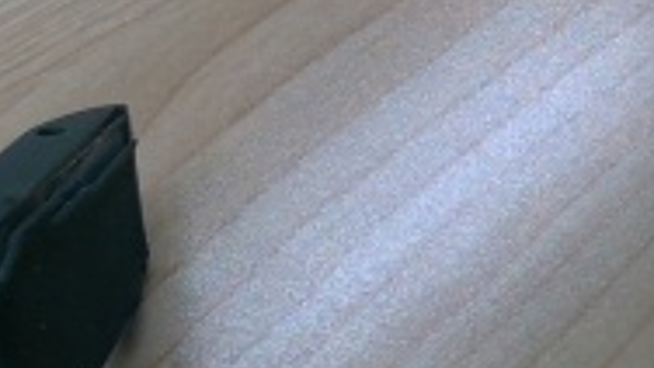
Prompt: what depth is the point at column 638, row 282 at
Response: about 10.0 centimeters

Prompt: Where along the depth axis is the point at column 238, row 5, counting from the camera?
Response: about 12.2 centimeters

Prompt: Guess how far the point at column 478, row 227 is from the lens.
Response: about 10.4 centimeters

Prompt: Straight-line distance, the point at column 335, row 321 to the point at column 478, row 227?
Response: about 2.4 centimeters

